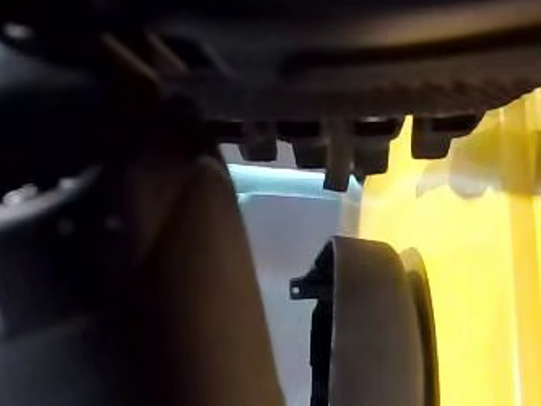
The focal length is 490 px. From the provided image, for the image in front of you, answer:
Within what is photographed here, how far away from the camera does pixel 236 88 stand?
64 millimetres

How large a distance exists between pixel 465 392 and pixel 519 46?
0.395 ft

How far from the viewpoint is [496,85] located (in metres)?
0.064

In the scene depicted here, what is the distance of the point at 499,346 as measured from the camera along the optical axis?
12.1cm

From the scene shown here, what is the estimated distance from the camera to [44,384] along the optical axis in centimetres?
4.8

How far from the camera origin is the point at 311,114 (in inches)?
2.88

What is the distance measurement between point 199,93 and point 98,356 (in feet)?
0.110

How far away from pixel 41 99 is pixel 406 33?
0.134 ft

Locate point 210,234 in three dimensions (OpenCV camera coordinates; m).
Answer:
(-0.007, 0.004, 0.062)

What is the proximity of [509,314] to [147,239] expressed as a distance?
10.1 cm

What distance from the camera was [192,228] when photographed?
5.9 centimetres

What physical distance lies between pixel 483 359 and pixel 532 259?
3.5 centimetres

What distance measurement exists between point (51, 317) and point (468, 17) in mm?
51

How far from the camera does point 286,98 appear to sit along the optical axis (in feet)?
0.219

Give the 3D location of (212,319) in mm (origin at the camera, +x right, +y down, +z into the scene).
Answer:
(-7, 14, 61)

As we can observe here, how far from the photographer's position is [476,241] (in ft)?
0.457

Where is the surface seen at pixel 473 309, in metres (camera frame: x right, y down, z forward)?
(0.059, 0.031, 0.141)

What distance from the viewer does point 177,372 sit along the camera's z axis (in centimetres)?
5.6
